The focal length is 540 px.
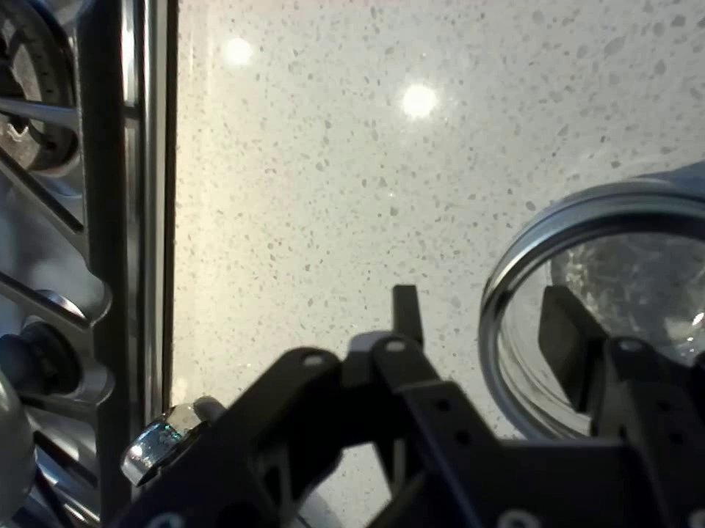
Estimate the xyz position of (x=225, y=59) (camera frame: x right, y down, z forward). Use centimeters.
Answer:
(-6.2, -10.1, 26.9)

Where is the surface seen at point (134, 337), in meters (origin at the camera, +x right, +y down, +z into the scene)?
(-0.135, 0.046, 0.342)

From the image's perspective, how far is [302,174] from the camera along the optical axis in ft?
0.88

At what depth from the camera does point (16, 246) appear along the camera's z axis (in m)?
0.48

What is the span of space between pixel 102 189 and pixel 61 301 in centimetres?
22.6

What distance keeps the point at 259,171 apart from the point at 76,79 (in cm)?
9.4

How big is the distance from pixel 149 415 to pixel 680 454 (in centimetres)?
35.4

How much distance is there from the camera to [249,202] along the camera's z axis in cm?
29.0

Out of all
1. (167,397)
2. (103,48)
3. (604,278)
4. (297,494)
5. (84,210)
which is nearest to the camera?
(297,494)

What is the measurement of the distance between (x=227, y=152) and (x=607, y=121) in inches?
7.26

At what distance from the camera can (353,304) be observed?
10.87 inches

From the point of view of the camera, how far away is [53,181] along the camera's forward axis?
1.297ft

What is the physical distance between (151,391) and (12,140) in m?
0.19

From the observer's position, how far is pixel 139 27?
269mm

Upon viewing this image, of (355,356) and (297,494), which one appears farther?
(355,356)

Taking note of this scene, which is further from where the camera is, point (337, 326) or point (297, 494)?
point (337, 326)

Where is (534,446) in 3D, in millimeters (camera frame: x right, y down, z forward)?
(33, 33, 95)

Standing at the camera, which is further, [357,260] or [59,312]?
[59,312]

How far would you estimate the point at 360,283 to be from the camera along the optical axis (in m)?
0.27

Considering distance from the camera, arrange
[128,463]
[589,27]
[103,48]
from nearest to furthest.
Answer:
[589,27] < [103,48] < [128,463]

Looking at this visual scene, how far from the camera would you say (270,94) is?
26.2 centimetres

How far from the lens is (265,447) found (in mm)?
94

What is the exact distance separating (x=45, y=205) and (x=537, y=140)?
0.26 metres
